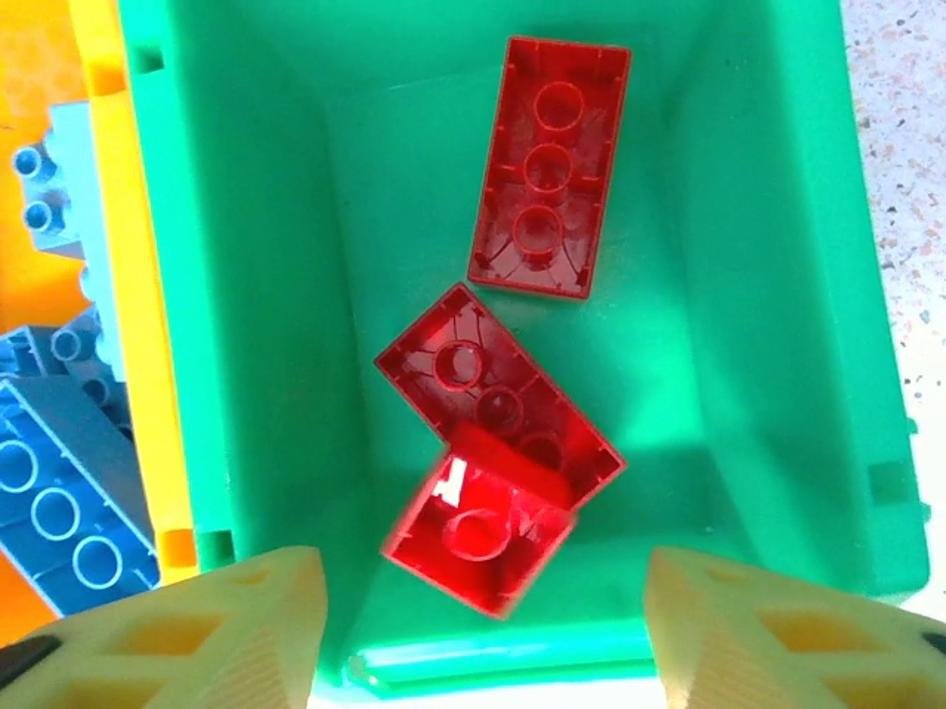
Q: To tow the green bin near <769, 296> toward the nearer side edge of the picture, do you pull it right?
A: Yes
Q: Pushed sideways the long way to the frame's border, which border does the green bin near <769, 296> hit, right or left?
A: Left
